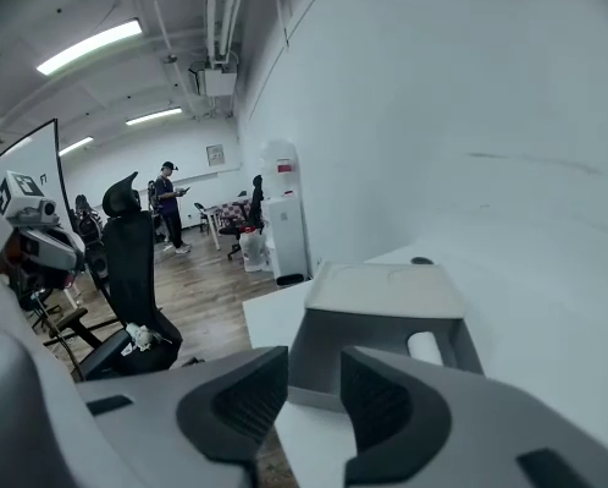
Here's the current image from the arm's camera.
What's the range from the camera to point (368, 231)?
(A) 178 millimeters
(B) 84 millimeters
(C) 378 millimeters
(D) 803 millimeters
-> D
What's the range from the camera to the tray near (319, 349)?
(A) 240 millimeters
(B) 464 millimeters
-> A
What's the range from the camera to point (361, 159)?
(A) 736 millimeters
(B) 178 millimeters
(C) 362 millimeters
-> A
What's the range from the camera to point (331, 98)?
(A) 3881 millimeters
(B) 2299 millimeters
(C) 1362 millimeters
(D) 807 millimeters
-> D
